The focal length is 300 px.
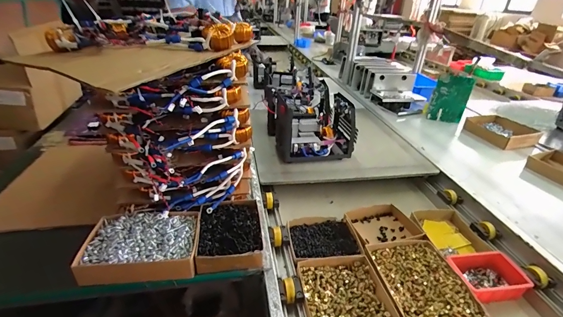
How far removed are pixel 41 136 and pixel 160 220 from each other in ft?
2.51

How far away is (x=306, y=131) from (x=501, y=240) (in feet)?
2.04

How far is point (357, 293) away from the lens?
2.013 feet

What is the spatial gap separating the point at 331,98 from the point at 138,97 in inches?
26.79

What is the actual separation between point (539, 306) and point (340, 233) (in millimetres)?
429

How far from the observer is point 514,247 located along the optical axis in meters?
0.72

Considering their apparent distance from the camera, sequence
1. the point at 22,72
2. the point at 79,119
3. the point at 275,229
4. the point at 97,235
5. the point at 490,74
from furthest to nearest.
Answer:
1. the point at 490,74
2. the point at 79,119
3. the point at 22,72
4. the point at 275,229
5. the point at 97,235

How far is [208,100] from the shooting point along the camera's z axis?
2.000ft

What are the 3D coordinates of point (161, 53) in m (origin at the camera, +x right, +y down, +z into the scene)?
(-0.252, -0.221, 0.625)

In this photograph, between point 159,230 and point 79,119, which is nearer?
point 159,230

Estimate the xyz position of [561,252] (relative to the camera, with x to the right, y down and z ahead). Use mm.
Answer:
(639, 213, 678)

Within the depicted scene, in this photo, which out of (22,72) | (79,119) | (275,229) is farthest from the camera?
(79,119)

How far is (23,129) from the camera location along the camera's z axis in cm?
107.4

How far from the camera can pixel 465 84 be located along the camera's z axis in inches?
48.76

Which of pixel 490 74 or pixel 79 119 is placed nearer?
pixel 79 119

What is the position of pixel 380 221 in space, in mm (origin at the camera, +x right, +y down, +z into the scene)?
(285, 182, 856)

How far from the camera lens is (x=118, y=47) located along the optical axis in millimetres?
607

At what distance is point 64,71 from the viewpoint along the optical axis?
491 mm

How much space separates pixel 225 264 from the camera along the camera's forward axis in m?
0.58

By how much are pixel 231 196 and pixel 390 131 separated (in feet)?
2.55

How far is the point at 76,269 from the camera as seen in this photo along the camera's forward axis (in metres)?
0.54

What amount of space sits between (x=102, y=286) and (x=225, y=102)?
428 mm
